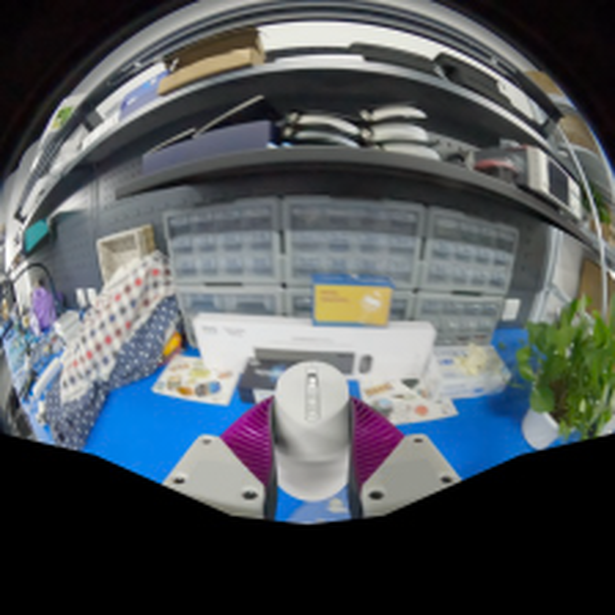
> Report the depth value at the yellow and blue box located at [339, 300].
444 mm
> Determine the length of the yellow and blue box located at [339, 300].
145 mm
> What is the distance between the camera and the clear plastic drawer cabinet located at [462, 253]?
438 mm
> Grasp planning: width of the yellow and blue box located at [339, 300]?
91 mm
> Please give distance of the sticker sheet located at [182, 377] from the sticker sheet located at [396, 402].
502 mm
